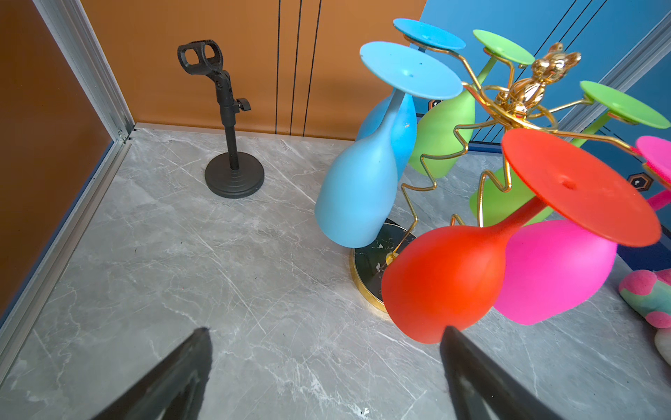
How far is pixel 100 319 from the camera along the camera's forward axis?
298mm

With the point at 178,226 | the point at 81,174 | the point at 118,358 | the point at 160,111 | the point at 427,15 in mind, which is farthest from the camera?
the point at 160,111

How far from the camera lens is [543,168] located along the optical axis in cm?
12.0

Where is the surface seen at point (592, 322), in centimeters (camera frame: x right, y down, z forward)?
(49.7, 20.5, 44.2)

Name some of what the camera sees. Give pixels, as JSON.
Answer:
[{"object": "red glass", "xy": [447, 280]}]

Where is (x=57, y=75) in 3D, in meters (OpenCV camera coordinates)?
(-0.446, -0.202, 0.387)

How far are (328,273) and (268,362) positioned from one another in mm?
144

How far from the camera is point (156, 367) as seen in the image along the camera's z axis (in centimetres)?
7.0

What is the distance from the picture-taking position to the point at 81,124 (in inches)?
17.08

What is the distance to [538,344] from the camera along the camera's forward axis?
39.4 cm

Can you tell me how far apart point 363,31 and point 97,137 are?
0.571 meters

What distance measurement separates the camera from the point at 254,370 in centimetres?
29.8

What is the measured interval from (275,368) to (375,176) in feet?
0.866

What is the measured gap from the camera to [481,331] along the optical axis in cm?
38.8

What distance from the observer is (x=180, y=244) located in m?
0.375

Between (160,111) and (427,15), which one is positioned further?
(160,111)

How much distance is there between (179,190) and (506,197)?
52.2 centimetres

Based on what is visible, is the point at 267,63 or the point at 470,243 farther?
the point at 267,63
